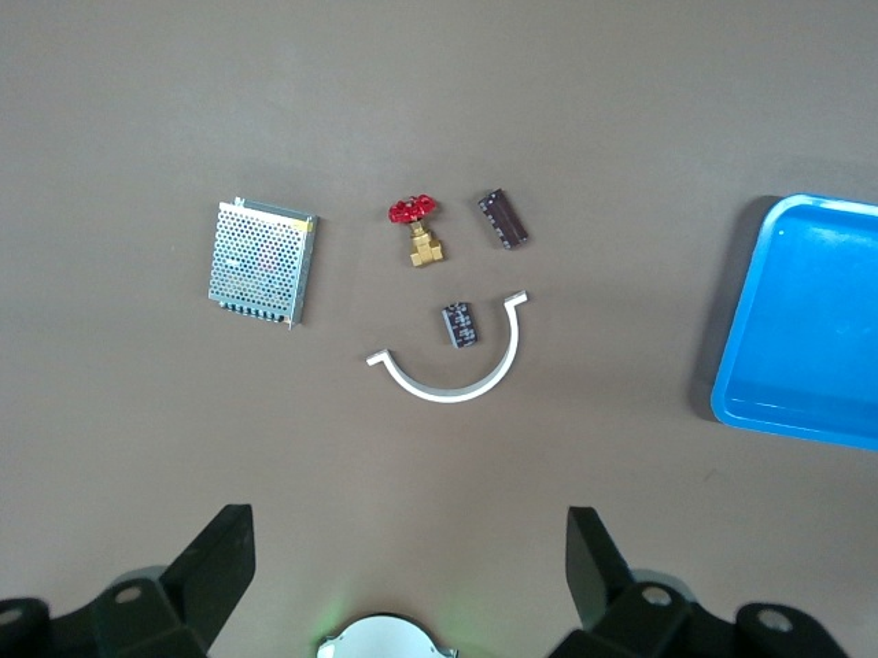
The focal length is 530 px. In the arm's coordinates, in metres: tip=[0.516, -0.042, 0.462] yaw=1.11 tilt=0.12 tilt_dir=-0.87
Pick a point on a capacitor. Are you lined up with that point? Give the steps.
Capacitor: at (463, 325)
Where the gripper would land: (452, 312)
Gap right in the picture: about 0.011 m
Gap up in the picture: about -0.015 m
Picture right, in the arm's axes = (cos(yaw), sin(yaw)) = (cos(1.11), sin(1.11)) = (0.445, 0.896)
Picture up, in the arm's axes = (-sin(yaw), cos(yaw)) = (-0.896, 0.445)
Move = gap right * picture right + gap up * picture up = 0.011 * (0.445, 0.896) + (-0.015) * (-0.896, 0.445) = (0.018, 0.003) m
Goal = tip + move = (0.516, -0.042) + (0.018, 0.003) = (0.534, -0.039) m
Length of the move = sqrt(0.018^2 + 0.003^2) = 0.018 m
Lined up (within 0.02 m)? 0.018 < 0.02, so yes
